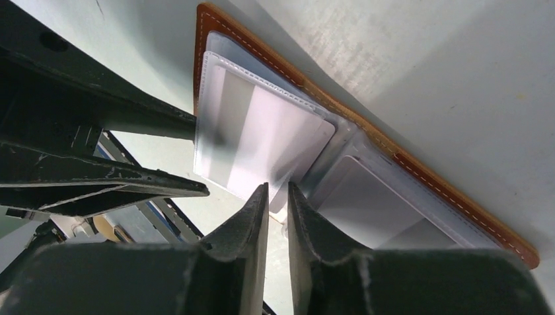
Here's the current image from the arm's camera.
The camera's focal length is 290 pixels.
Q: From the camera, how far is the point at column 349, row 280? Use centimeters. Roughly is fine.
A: 4 centimeters, roughly.
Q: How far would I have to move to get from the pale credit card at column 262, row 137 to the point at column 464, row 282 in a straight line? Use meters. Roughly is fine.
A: It's about 0.10 meters.
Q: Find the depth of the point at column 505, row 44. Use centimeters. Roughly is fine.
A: Depth: 7 centimeters.
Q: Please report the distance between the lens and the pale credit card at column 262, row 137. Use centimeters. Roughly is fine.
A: I'd say 13 centimeters.
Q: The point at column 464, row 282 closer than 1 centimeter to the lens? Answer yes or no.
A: No.
